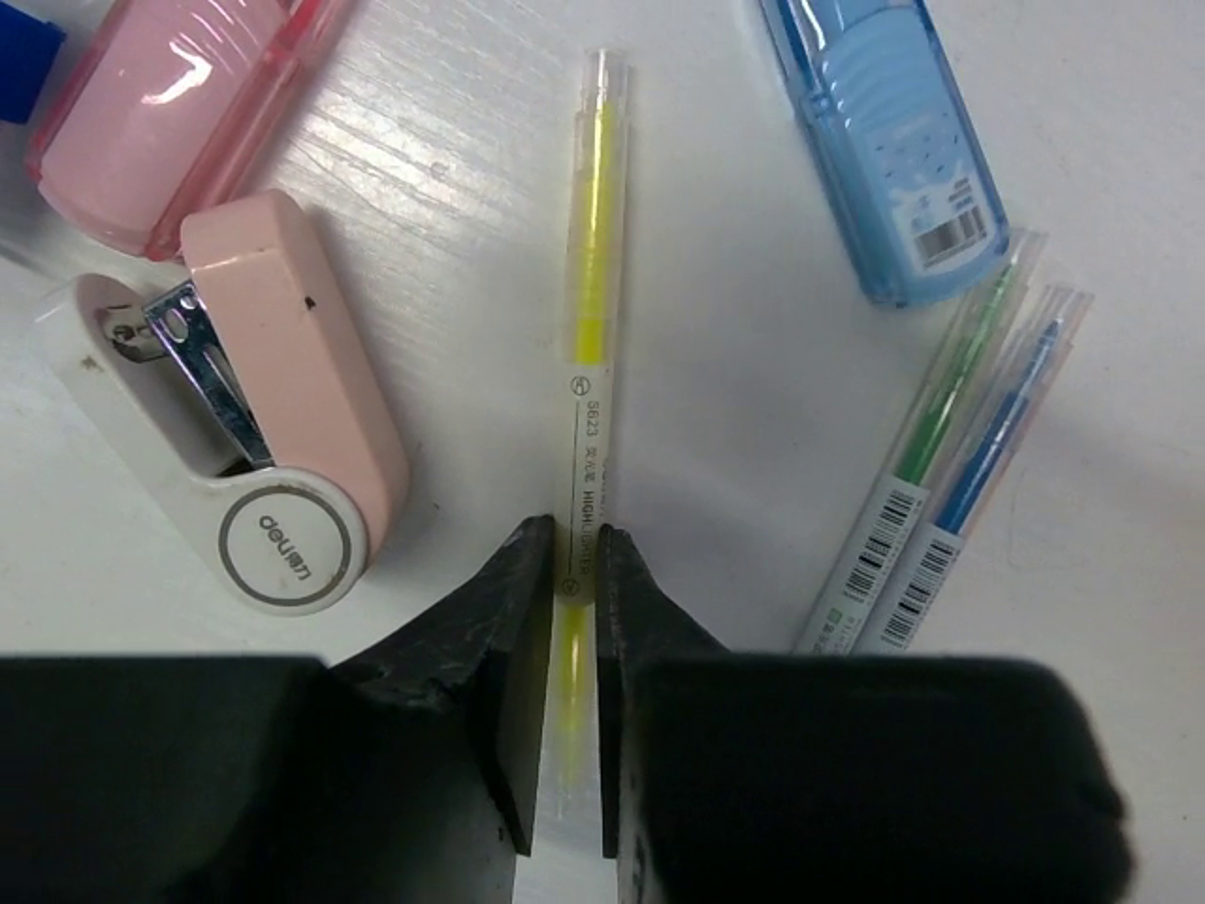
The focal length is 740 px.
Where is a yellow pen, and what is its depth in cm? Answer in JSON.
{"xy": [599, 168], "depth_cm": 13.3}
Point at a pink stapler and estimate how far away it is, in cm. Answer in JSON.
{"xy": [232, 387], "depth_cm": 11.9}
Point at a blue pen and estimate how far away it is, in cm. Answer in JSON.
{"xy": [981, 466], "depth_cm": 15.3}
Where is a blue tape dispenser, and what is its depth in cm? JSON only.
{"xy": [872, 89], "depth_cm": 12.2}
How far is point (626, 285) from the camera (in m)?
0.139
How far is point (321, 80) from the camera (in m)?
0.125
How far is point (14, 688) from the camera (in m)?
0.033
